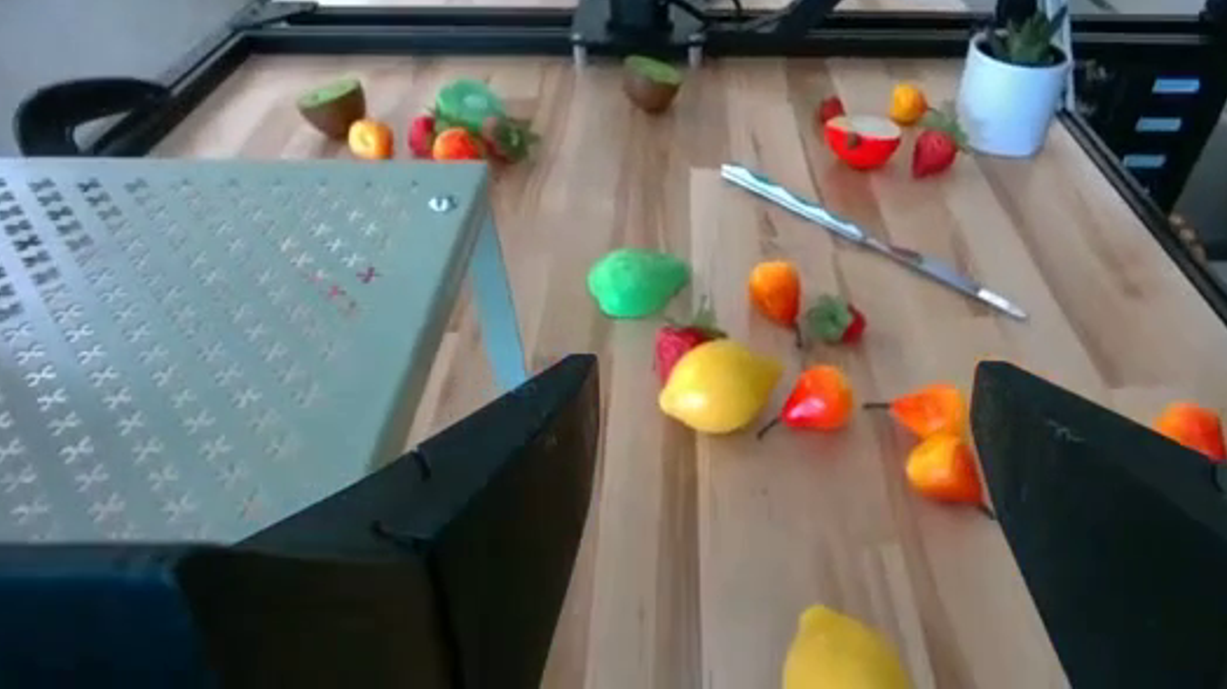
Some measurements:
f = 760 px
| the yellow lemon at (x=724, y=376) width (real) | 4cm |
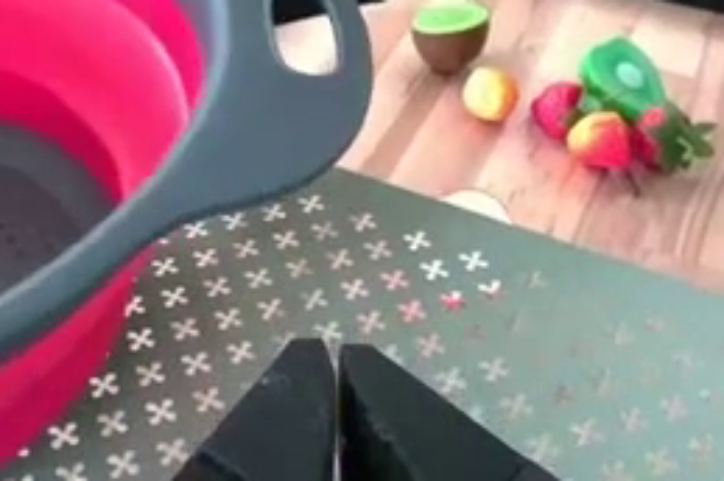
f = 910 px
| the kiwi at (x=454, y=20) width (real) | 4cm |
